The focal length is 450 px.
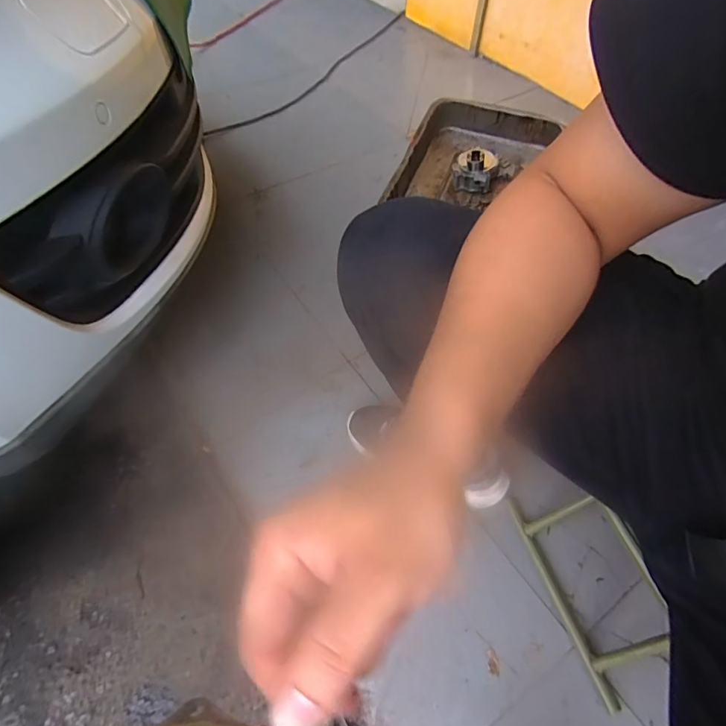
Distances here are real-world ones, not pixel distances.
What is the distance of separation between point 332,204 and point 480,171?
400 mm

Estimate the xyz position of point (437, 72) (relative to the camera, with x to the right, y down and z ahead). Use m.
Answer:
(0.267, -1.030, 1.604)

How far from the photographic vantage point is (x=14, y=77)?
371 millimetres

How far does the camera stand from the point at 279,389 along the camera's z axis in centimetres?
91.6

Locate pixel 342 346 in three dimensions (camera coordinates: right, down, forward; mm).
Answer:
(-41, -33, 932)

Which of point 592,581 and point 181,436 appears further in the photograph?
point 181,436

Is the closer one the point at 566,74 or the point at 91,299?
the point at 91,299

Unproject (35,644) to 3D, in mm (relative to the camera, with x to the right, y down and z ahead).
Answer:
(-485, 417, 692)

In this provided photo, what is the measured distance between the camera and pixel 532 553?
2.316ft

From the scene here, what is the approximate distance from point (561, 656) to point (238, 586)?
495 mm

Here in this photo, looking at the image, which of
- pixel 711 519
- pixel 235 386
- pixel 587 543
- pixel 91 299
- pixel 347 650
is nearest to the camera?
pixel 347 650

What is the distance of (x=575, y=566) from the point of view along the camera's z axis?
27.45 inches

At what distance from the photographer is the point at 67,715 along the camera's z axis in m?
0.640

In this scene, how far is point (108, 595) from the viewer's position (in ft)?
2.383

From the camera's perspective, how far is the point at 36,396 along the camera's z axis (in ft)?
1.596

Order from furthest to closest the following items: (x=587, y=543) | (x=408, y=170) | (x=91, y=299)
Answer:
(x=408, y=170)
(x=587, y=543)
(x=91, y=299)

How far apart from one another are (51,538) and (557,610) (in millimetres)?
802

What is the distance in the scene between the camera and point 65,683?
26.04 inches

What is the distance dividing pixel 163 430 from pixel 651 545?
799mm

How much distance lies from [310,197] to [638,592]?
3.721ft

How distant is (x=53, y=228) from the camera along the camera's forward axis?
42.9 cm

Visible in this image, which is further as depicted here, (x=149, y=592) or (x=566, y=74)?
(x=566, y=74)

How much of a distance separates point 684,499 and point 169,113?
0.716 meters
